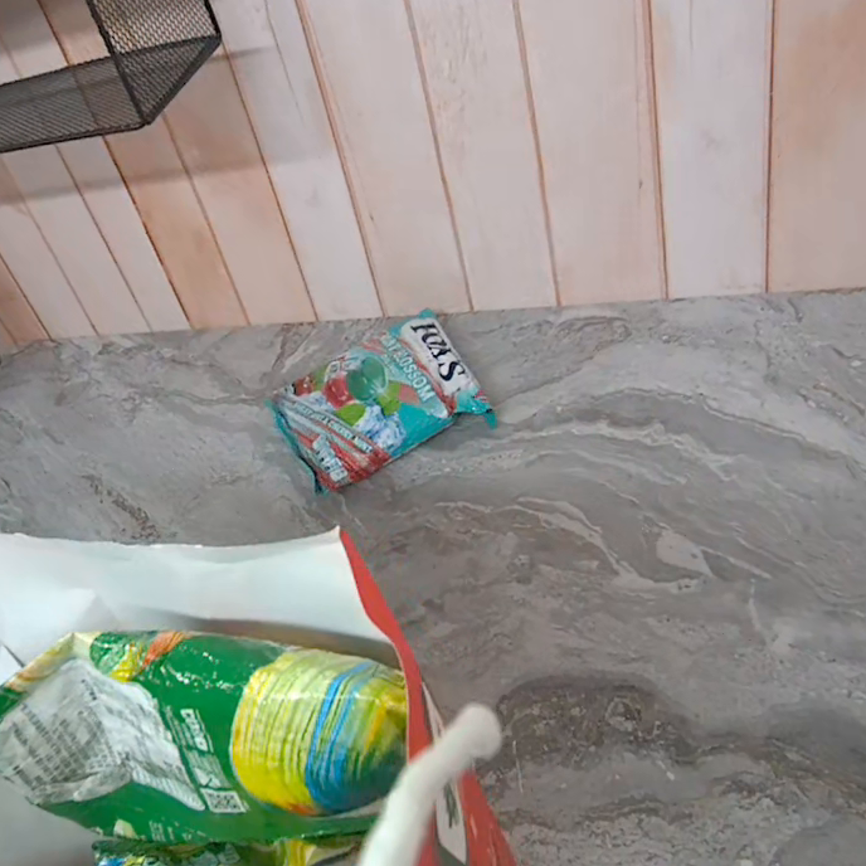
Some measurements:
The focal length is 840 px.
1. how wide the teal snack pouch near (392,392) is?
My estimate is 0.138 metres.
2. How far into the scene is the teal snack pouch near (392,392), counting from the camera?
Its depth is about 0.598 metres.
